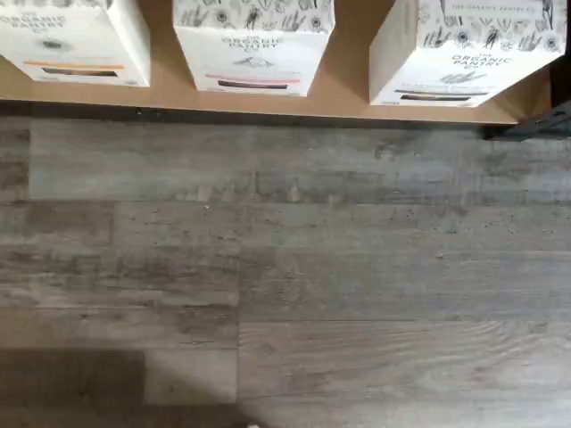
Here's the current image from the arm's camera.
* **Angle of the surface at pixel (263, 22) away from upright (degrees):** 76 degrees
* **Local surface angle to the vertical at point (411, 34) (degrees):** 1 degree
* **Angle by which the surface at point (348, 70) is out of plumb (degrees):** 87 degrees
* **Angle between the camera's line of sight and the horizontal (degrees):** 84 degrees
